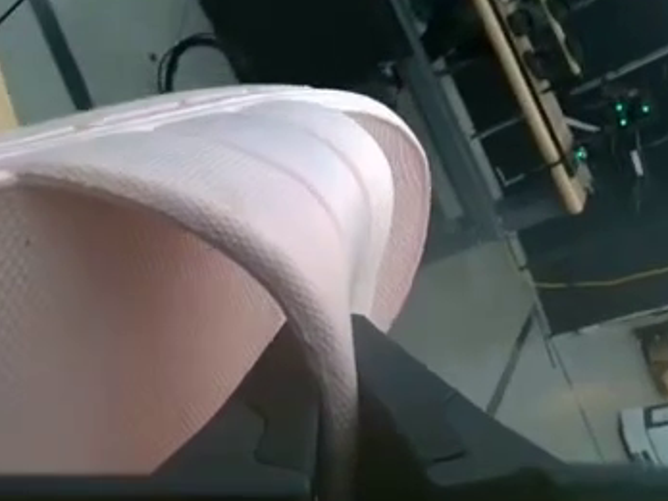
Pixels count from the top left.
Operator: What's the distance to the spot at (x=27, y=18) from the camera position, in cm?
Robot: Seen from the camera, the spot at (x=27, y=18) lies at a depth of 167.0 cm.
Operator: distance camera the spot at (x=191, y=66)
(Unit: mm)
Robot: The depth of the spot at (x=191, y=66) is 2147 mm.
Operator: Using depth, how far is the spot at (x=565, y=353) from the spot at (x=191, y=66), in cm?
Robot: Going straight from the spot at (x=565, y=353) to the spot at (x=191, y=66) covers 343.7 cm.
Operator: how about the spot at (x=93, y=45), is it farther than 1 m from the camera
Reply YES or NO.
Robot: YES
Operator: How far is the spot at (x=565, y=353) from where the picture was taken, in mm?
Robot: The spot at (x=565, y=353) sits 4516 mm from the camera.
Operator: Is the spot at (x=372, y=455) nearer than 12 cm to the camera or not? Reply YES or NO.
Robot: YES
